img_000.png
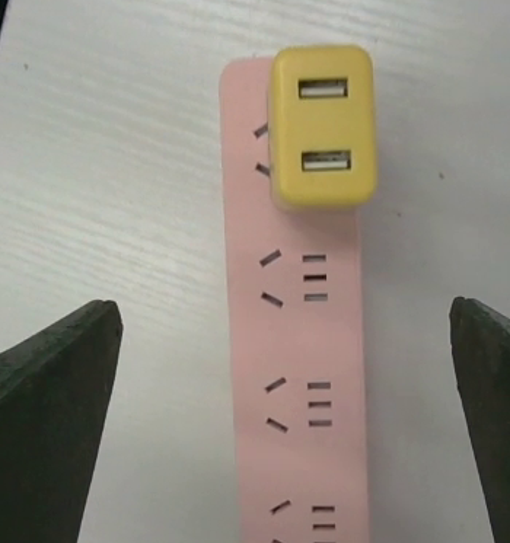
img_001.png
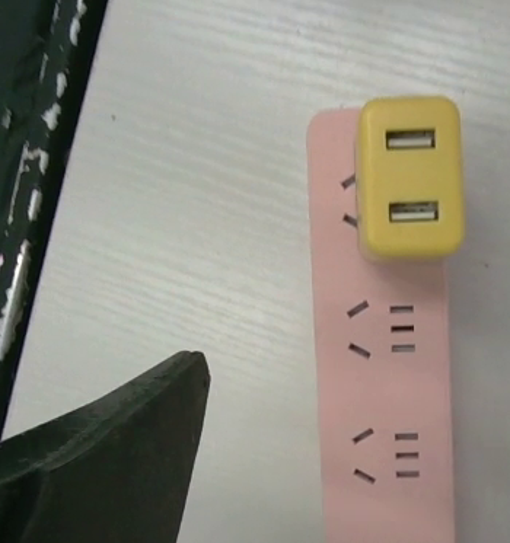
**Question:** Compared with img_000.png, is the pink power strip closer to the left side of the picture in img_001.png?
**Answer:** No.

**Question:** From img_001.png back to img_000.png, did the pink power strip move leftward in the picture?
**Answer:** Yes.

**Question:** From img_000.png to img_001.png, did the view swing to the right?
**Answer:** No.

